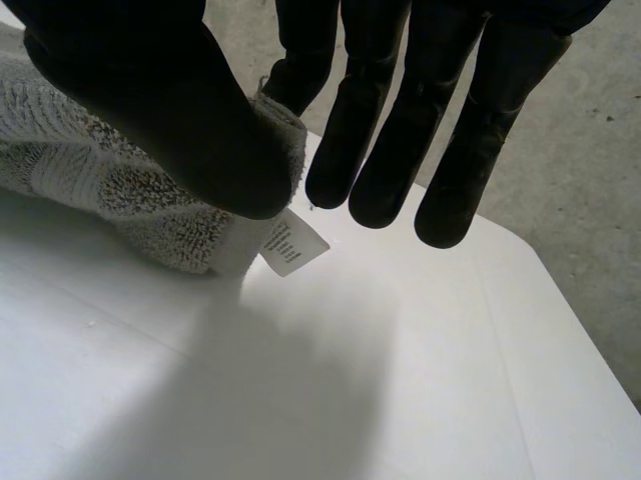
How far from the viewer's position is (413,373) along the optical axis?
0.741 feet

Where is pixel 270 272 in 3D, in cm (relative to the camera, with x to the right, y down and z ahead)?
(-2.9, 2.3, 25.0)

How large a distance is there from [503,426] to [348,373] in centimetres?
9.9

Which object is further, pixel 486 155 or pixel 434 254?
pixel 434 254

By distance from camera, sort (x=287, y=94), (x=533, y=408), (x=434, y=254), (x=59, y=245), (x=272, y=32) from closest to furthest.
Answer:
(x=287, y=94) < (x=59, y=245) < (x=533, y=408) < (x=434, y=254) < (x=272, y=32)

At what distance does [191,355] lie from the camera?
0.173 metres

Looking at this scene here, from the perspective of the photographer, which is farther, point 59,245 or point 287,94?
point 59,245

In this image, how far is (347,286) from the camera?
273 mm

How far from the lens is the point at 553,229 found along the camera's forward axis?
63.5 cm

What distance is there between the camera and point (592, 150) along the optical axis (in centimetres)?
58.0

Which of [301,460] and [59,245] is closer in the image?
[301,460]

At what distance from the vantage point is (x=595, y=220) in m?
0.614

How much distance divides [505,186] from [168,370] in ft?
1.987

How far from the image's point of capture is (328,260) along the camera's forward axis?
29.3 cm

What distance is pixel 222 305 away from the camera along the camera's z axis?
208mm

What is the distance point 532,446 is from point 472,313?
11.6 cm

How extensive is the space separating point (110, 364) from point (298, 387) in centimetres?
8.1

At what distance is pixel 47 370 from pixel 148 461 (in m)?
0.051

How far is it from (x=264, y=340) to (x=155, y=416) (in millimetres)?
66

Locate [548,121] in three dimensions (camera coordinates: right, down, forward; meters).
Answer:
(0.343, -0.171, 0.581)

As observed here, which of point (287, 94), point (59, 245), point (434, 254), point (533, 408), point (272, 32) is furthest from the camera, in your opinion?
point (272, 32)

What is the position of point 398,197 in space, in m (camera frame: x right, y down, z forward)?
(0.027, -0.013, 0.131)

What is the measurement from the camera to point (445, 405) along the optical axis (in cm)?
21.5
